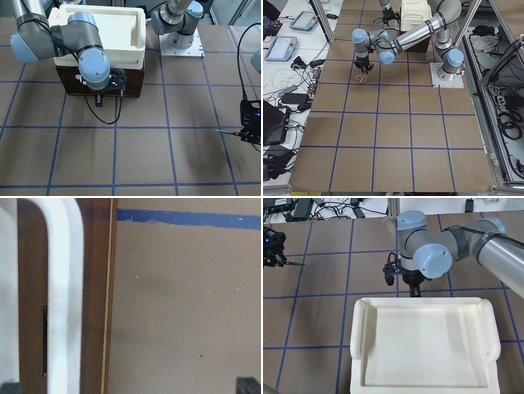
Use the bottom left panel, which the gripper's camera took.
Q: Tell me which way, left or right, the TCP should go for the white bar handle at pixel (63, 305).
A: Left.
